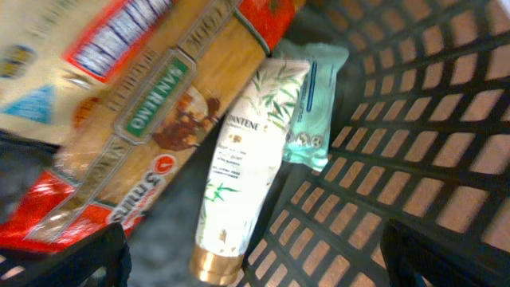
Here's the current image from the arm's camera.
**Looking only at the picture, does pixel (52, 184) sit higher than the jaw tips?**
yes

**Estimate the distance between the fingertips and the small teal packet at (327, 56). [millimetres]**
approximately 213 millimetres

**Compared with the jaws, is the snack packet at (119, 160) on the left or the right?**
left

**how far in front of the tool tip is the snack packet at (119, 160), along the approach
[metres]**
approximately 0.102 metres

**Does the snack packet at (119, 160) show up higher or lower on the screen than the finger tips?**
higher

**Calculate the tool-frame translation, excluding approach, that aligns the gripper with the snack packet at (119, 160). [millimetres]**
left: 104 millimetres, down: 27 millimetres

